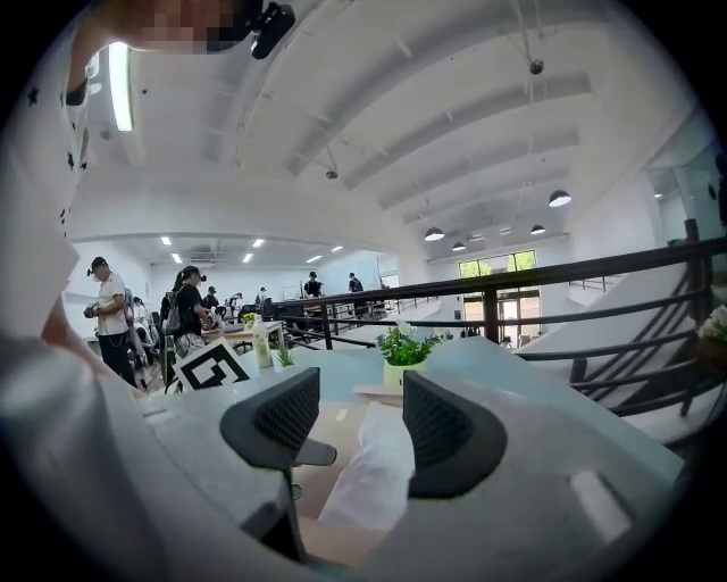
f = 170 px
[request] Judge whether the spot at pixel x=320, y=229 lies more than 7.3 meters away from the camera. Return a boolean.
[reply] false
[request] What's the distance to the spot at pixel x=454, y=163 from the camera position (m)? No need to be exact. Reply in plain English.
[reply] Looking through the camera, the spot at pixel x=454, y=163 is about 3.41 meters away.
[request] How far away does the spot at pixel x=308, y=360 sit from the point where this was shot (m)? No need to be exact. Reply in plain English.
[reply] The spot at pixel x=308, y=360 appears at a camera distance of 0.68 meters.
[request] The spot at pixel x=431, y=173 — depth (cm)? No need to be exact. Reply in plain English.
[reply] The spot at pixel x=431, y=173 is at a depth of 390 centimeters.
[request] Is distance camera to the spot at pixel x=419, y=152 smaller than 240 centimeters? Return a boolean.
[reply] false
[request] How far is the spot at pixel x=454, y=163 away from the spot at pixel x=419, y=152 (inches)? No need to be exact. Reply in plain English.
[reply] The real-world distance between the spot at pixel x=454, y=163 and the spot at pixel x=419, y=152 is approximately 43 inches.
